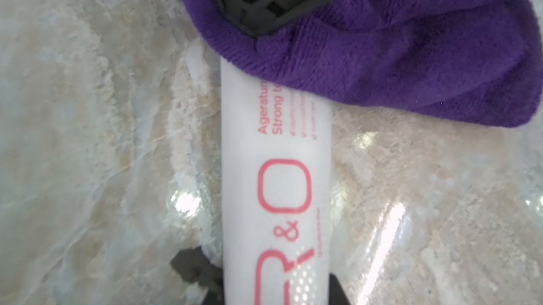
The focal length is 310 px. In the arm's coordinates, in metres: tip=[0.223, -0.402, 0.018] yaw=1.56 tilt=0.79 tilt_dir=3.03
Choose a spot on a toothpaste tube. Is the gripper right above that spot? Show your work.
Toothpaste tube: at (274, 193)
Spot straight below the gripper: (278, 283)
Offset right in the picture: about -0.003 m
Offset up in the picture: about 0.024 m
Picture right, in the arm's axes = (cos(yaw), sin(yaw)) = (cos(1.56), sin(1.56)) = (0.011, 1.000)
Picture up, in the arm's axes = (-sin(yaw), cos(yaw)) = (-1.000, 0.011)
Move = offset right * picture right + offset up * picture up = -0.003 * (0.011, 1.000) + 0.024 * (-1.000, 0.011) = (-0.024, -0.003) m
New position = tip + move = (0.223, -0.402) + (-0.024, -0.003) = (0.199, -0.405) m
Distance to move = sqrt((-0.024)^2 + (-0.003)^2) = 0.024 m
Lined up (within 0.02 m)? 0.024 >= 0.02, so no
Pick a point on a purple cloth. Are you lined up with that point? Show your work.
Purple cloth: at (391, 59)
Spot straight below the gripper: (278, 283)
Offset right in the picture: about 0.035 m
Offset up in the picture: about 0.063 m
Picture right, in the arm's axes = (cos(yaw), sin(yaw)) = (cos(1.56), sin(1.56)) = (0.011, 1.000)
Picture up, in the arm's axes = (-sin(yaw), cos(yaw)) = (-1.000, 0.011)
Move = offset right * picture right + offset up * picture up = 0.035 * (0.011, 1.000) + 0.063 * (-1.000, 0.011) = (-0.063, 0.036) m
New position = tip + move = (0.223, -0.402) + (-0.063, 0.036) = (0.160, -0.366) m
Distance to move = sqrt((-0.063)^2 + 0.036^2) = 0.073 m
Lined up (within 0.02 m)? 0.073 >= 0.02, so no
